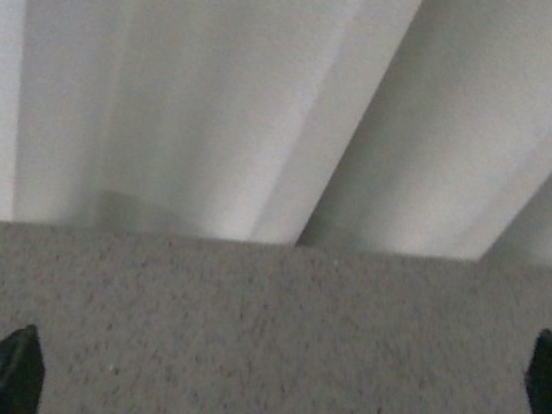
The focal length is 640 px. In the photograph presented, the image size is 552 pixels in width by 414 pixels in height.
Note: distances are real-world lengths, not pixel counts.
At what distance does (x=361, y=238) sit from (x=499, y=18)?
189 millimetres

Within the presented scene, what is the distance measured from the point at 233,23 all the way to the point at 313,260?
0.173 m

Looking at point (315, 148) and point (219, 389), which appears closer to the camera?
point (219, 389)

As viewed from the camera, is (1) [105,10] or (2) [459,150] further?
(2) [459,150]

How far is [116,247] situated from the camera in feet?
1.290

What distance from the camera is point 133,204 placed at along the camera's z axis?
0.435m

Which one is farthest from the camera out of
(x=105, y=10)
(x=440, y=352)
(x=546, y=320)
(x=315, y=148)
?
(x=546, y=320)

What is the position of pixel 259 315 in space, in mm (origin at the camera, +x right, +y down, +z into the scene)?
(-11, 66, 391)

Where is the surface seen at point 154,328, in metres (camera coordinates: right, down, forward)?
(-0.068, 0.068, 0.356)

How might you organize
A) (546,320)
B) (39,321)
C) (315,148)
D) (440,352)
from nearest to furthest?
(39,321)
(315,148)
(440,352)
(546,320)

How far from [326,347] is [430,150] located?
149mm

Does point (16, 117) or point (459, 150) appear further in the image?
point (459, 150)

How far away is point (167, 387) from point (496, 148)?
0.248 meters

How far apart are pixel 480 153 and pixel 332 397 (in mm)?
181

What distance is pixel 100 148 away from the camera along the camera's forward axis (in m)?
0.384

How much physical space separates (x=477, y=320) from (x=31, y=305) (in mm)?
300

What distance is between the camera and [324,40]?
335 mm

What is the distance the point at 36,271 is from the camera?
35.5 cm

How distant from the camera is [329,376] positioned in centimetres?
37.4

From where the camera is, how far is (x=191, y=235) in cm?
44.2

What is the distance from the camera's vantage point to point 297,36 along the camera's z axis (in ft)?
1.120

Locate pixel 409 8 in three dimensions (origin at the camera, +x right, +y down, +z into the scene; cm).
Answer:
(6.8, -10.2, 33.7)

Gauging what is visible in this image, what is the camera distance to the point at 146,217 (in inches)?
17.44
